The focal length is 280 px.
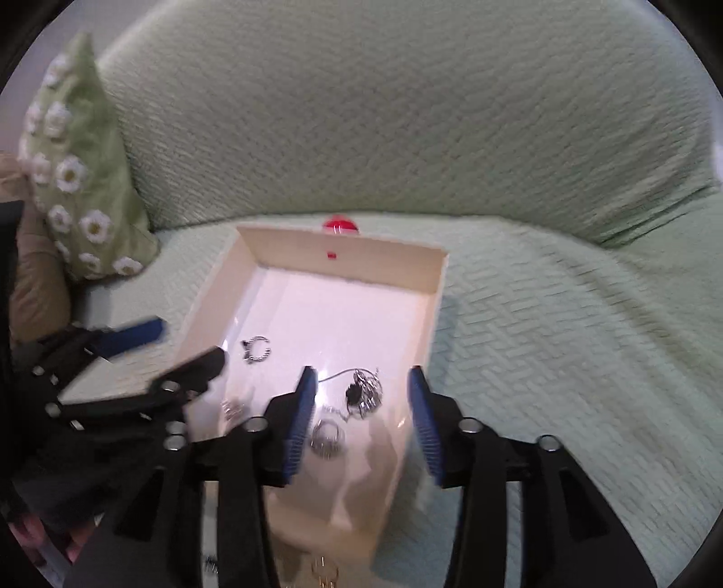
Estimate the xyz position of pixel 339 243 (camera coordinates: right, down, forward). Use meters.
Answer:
(-0.015, -0.041, 0.198)

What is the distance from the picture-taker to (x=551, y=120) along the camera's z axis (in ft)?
0.530

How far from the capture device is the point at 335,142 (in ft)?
0.746

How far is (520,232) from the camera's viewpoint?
236 mm

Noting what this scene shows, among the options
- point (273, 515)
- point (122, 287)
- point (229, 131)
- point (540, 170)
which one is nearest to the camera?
point (273, 515)

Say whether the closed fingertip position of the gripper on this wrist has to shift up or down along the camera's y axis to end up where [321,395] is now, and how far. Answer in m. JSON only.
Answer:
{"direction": "down", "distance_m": 0.033}

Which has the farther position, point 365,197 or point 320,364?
point 365,197

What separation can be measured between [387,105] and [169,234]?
33.6cm

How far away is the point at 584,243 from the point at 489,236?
0.122 meters

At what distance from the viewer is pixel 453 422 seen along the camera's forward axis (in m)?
0.082

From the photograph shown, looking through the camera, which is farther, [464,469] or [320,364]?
[320,364]

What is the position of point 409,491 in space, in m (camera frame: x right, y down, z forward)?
(0.034, 0.130, 0.155)

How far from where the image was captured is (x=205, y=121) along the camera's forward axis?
0.216m

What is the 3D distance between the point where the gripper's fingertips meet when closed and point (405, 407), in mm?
73

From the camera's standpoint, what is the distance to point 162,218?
1.053 ft

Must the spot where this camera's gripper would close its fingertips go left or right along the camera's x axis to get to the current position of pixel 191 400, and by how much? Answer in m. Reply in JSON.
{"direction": "left", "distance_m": 0.081}

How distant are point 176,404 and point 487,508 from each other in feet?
0.395

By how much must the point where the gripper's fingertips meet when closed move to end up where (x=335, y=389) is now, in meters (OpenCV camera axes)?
(-0.018, 0.029, 0.068)

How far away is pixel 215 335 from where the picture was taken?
217 millimetres

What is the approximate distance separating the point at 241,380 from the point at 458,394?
0.171 meters

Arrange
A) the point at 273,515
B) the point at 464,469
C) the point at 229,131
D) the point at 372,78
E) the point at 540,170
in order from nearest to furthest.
the point at 464,469, the point at 273,515, the point at 372,78, the point at 540,170, the point at 229,131

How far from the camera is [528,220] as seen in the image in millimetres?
243

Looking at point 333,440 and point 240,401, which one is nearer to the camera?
point 333,440

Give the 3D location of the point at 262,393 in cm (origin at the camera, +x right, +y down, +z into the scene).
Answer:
(-7.6, 7.4, 20.2)

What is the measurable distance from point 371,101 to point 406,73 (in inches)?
1.57

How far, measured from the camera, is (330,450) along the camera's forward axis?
0.174 meters

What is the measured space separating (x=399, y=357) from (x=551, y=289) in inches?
5.81
